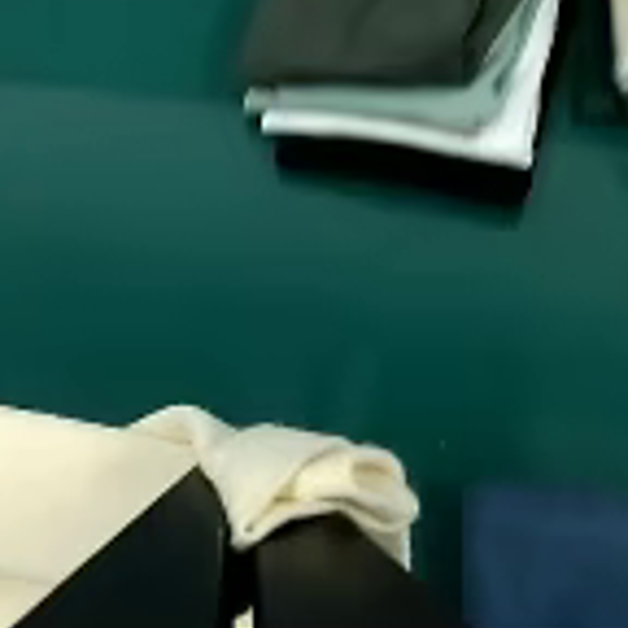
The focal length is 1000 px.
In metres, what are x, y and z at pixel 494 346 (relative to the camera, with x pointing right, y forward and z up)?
(0.109, 0.624, -0.020)

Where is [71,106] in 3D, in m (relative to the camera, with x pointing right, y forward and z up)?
(-0.176, 0.717, 0.152)

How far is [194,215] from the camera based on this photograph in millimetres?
677

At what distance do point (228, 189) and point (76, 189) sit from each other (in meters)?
0.11

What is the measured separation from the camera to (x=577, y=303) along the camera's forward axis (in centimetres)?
63.5

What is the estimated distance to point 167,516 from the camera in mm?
134

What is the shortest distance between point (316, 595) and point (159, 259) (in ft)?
1.85

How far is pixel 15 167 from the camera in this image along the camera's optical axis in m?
0.69

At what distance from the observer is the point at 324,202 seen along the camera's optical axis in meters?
0.68

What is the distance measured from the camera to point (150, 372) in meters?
0.63

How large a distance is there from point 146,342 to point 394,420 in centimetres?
16.6

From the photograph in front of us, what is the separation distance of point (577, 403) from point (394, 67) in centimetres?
24.5

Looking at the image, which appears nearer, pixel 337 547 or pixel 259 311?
pixel 337 547

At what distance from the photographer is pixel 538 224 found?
659mm

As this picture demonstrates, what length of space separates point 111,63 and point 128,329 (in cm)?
21.9

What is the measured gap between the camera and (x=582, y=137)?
685 millimetres

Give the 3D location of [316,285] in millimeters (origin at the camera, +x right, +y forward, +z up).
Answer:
(1, 651, 18)

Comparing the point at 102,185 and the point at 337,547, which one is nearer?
the point at 337,547

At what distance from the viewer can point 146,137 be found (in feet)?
2.31

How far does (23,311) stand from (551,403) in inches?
13.32
